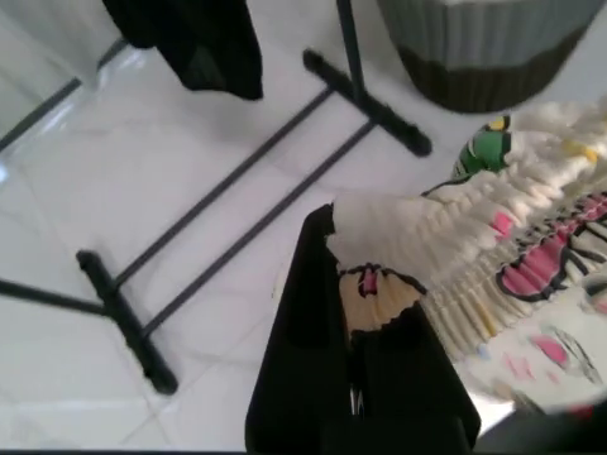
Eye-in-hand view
> Please estimate how far point (596, 94) lies from point (71, 121). (Unit: m)
About 1.28 metres
> Report the depth value at point (142, 177). (Unit: m)
About 1.02 metres
> Point (245, 214) and point (71, 121): which one is nearer to the camera?
Point (245, 214)
> How far from the camera would you say point (596, 94) is? (Unit: m)
About 0.82 metres
> Point (62, 394) is how far from the camera? (Unit: m)
About 0.86 metres
